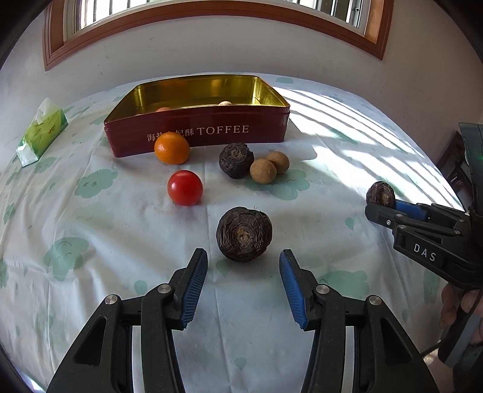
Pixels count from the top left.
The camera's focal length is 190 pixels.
**To get the dark wrinkled fruit near (244, 231) sliding away from the orange near (171, 147), which side of it do I hit, right or left, camera view?**
left

**Would sliding the orange near (171, 147) a little rightward in the image bring it nearer to the dark wrinkled fruit near (244, 231)?**
yes

